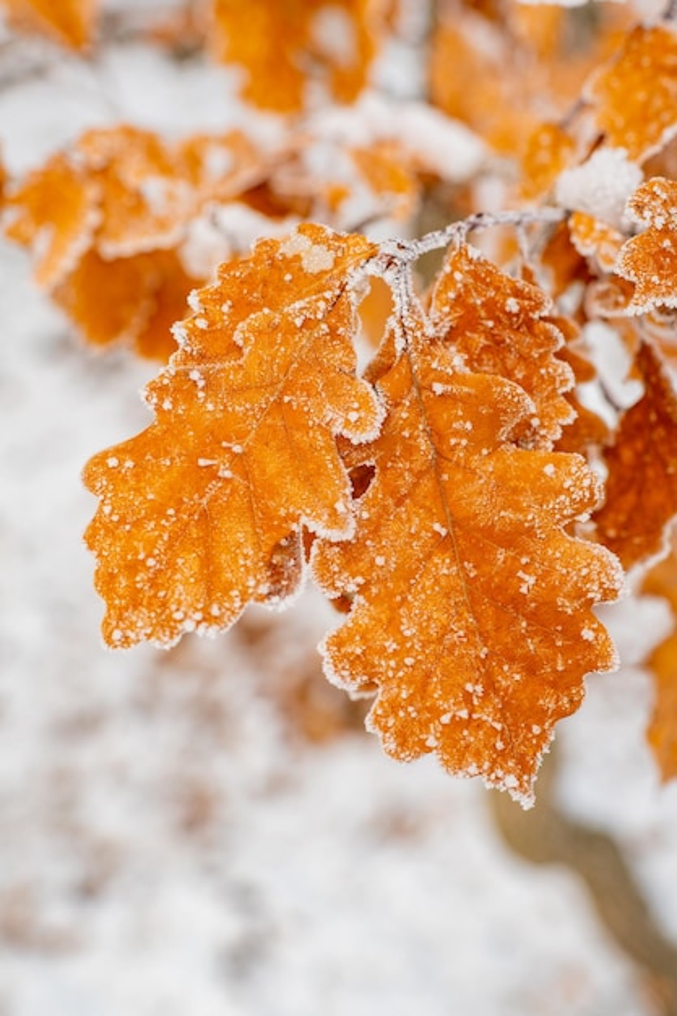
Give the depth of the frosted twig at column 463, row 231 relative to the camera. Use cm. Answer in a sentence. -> It's about 25.3 cm away.
